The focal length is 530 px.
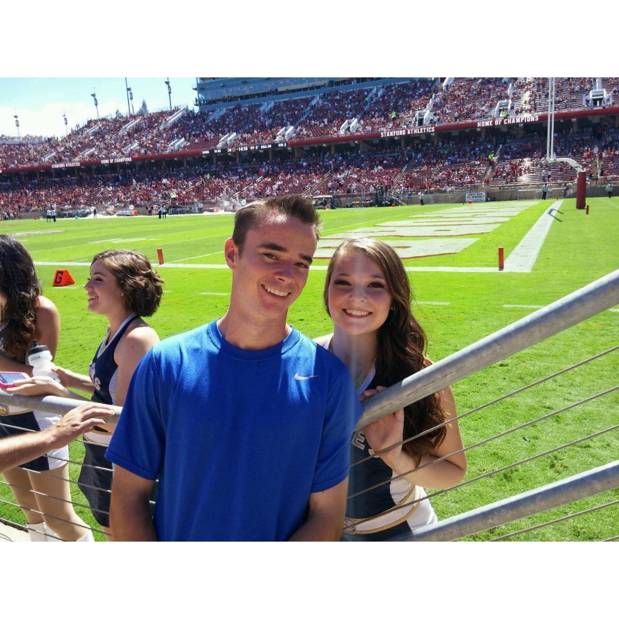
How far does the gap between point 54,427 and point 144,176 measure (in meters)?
38.6

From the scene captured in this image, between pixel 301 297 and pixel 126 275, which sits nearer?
pixel 126 275

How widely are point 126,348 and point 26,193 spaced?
138ft

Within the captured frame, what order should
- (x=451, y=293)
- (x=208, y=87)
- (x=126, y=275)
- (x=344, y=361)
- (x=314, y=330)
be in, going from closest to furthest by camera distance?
(x=344, y=361) < (x=126, y=275) < (x=314, y=330) < (x=451, y=293) < (x=208, y=87)

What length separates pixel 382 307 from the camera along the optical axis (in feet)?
5.15

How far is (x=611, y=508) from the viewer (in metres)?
3.04

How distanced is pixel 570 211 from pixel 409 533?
80.2 ft

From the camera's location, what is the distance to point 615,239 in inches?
523

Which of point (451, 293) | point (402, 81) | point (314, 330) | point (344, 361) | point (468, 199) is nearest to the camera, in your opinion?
point (344, 361)

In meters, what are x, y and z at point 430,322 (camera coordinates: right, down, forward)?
(1.67, 0.18, 7.28)

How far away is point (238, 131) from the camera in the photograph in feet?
97.7

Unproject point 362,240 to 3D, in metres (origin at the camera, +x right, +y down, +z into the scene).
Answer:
(0.17, -0.21, 1.64)

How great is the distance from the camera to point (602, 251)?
11836 millimetres

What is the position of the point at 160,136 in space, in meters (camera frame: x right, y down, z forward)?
(-9.45, -10.94, 33.34)

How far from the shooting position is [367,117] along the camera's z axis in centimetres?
4188

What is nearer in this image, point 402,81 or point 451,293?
point 451,293

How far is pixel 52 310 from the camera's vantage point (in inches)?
115

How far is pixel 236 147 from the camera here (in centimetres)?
2784

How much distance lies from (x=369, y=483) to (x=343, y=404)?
44 centimetres

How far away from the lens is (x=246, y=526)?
1.26 m

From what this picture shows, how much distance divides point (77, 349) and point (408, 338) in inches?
252

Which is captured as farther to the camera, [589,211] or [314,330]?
[589,211]

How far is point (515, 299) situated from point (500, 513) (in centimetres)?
744
